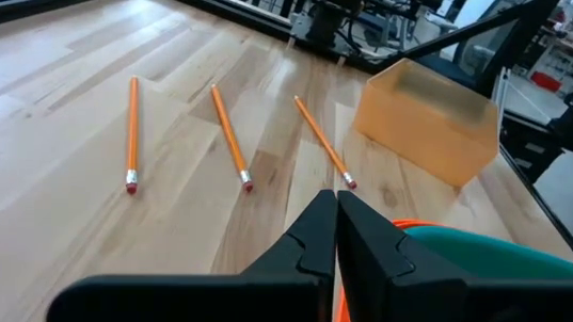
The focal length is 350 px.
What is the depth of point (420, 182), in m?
0.43
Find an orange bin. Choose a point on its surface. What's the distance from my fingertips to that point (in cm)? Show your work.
Where the fingertips would meet: at (342, 208), depth ≈ 11.0 cm
Orange bin: at (425, 116), depth ≈ 43.3 cm
Ahead = object depth - fingertip depth = 43.3 - 11.0 = 32.3 cm
Right of the fingertips ≈ 13.4 cm
Down from the fingertips ≈ -5.8 cm
Distance = sqrt(ahead^2 + right^2 + down^2) = sqrt(32.3^2 + 13.4^2 + (-5.8)^2) = 35.4 cm
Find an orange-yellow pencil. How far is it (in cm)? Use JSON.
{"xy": [132, 129], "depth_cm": 30.8}
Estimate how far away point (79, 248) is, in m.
0.21
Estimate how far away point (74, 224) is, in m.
0.22
